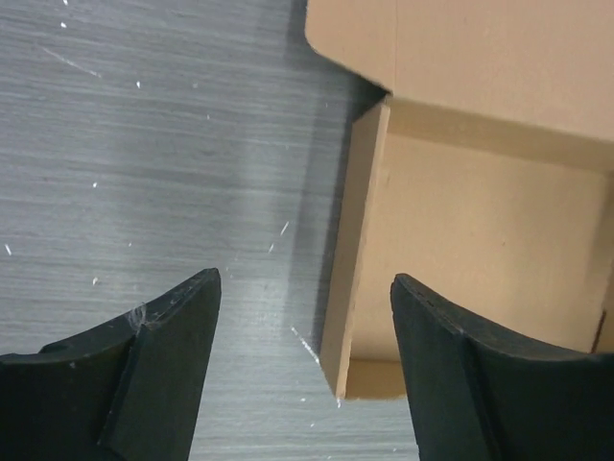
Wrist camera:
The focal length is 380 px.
How far is it, along the gripper's heading, from the fingertips to the box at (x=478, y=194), in cm? 13.1 centimeters
gripper to the box: go left or go right? Right
